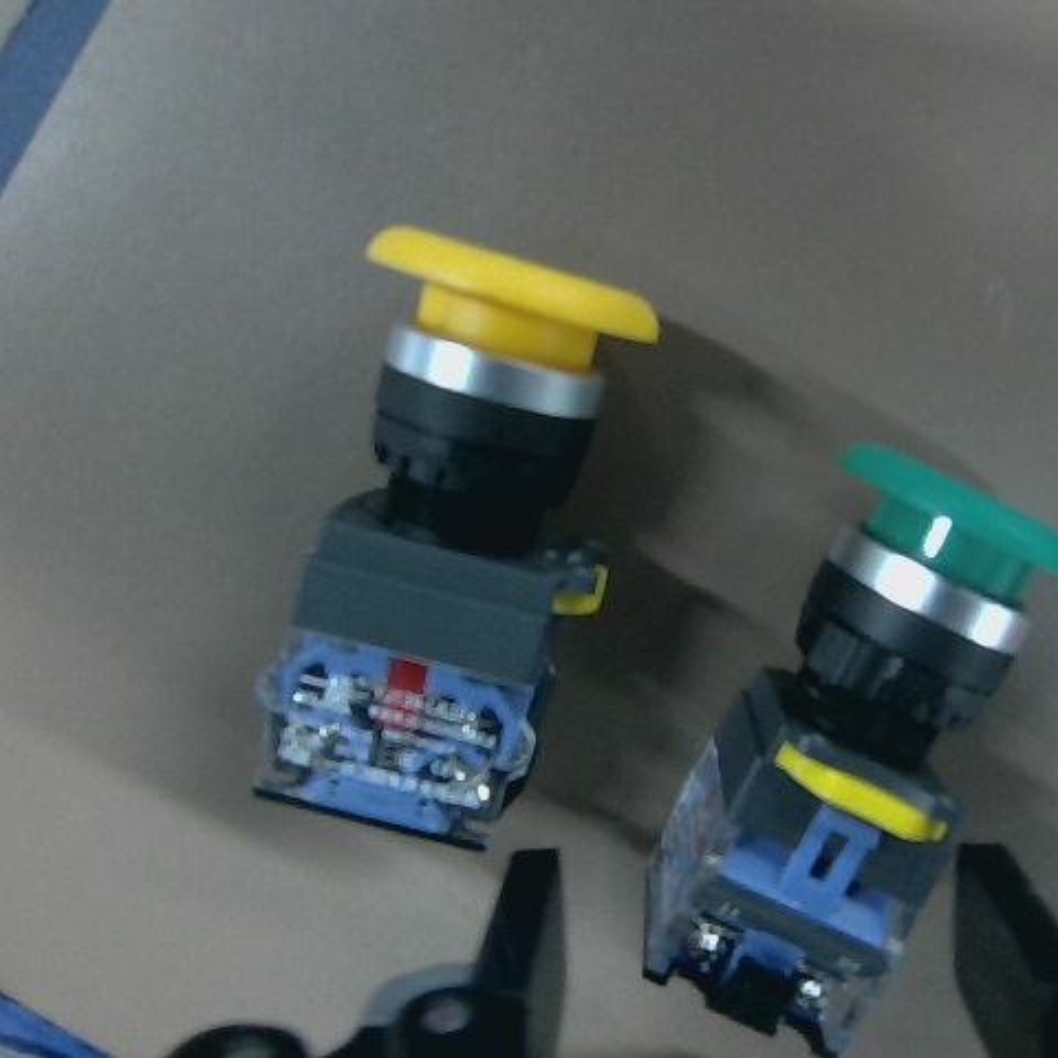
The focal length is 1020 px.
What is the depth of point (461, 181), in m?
0.158
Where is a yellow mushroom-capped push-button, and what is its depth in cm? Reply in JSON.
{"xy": [497, 303], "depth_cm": 12.8}
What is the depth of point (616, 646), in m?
0.168
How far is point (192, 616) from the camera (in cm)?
16.5
